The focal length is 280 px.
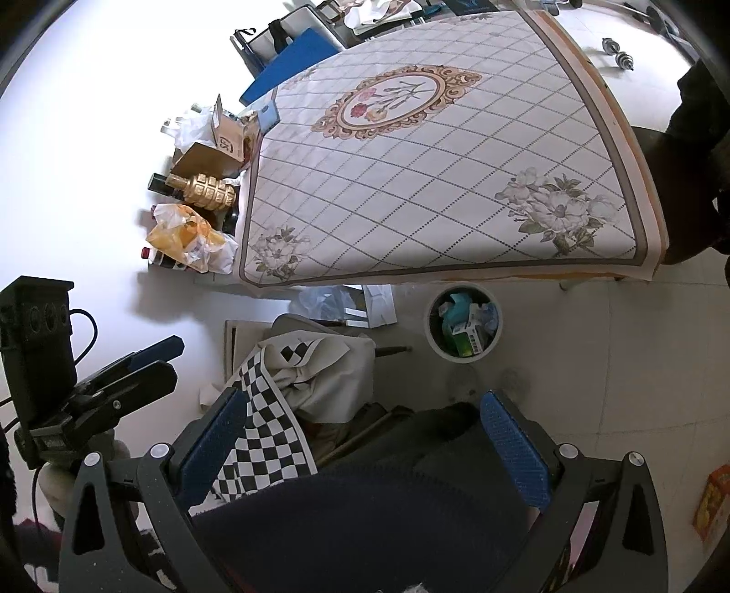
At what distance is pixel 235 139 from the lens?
63.5 centimetres

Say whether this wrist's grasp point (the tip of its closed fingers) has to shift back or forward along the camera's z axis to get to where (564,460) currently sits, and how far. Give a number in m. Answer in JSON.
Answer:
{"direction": "back", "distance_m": 0.071}

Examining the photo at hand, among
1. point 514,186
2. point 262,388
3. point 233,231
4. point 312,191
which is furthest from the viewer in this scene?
point 262,388

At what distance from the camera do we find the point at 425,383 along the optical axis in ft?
3.725

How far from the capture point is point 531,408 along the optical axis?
89.9cm

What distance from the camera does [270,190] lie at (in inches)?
23.99

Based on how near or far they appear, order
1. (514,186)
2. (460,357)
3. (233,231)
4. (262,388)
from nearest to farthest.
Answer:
(514,186), (233,231), (262,388), (460,357)

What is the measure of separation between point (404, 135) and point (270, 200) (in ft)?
1.131

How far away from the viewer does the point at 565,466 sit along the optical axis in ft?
0.183

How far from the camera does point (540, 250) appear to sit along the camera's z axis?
32.5 cm

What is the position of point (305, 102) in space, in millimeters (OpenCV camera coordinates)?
(-157, -559, 596)

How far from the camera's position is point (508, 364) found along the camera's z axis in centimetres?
97.1

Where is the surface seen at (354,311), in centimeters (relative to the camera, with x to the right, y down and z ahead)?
(-3.6, 0.5, 120.2)

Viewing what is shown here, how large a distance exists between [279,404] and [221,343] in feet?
1.137

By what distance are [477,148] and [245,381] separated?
83.5cm

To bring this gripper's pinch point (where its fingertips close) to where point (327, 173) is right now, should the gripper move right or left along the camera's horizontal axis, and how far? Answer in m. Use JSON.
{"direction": "left", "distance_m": 0.074}

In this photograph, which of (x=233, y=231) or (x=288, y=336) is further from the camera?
(x=288, y=336)

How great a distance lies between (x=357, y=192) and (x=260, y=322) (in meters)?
0.728

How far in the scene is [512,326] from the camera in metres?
0.977

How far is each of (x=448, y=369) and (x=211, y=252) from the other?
37.34 inches

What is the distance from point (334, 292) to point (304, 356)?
1.523 ft

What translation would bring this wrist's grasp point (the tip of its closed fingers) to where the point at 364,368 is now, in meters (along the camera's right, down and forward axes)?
(0.003, 0.132, 0.670)

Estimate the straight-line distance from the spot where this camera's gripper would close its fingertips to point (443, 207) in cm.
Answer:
35.1

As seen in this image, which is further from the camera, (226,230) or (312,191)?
(226,230)

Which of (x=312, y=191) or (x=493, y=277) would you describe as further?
(x=312, y=191)

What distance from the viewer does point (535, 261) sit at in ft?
1.148

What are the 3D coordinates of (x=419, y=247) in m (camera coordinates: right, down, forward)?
(0.085, -0.094, 0.411)
